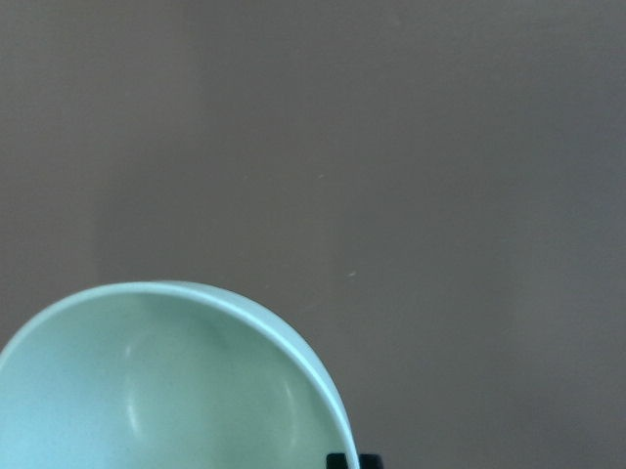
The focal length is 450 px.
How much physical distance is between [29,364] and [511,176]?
225 millimetres

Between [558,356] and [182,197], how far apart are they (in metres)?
0.22

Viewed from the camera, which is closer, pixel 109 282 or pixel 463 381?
pixel 463 381

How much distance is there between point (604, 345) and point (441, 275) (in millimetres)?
84

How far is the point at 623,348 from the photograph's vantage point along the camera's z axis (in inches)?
8.59

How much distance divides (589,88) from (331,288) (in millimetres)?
161

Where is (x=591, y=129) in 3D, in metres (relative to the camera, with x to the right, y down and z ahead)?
(0.132, -0.049, 0.213)

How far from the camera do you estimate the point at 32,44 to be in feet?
0.93

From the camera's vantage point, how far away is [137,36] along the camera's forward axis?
0.873ft

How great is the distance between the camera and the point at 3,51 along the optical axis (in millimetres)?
290

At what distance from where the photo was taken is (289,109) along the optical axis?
0.25 m

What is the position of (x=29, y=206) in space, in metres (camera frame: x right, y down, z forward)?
(-0.186, -0.017, 0.296)

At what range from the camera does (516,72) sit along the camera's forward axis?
219mm

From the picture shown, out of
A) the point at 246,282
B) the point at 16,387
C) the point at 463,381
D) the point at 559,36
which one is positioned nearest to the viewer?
the point at 16,387

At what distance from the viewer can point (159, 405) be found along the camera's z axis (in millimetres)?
193

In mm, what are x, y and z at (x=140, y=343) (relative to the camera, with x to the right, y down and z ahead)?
(-73, 47, 191)

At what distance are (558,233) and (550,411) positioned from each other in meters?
0.09

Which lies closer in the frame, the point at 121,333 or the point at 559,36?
the point at 121,333

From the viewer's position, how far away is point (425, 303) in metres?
0.24

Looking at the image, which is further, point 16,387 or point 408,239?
point 408,239

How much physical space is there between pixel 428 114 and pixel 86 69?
207mm

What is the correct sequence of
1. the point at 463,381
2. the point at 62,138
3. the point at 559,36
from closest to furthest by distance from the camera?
the point at 559,36
the point at 463,381
the point at 62,138

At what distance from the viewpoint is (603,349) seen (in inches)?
8.68
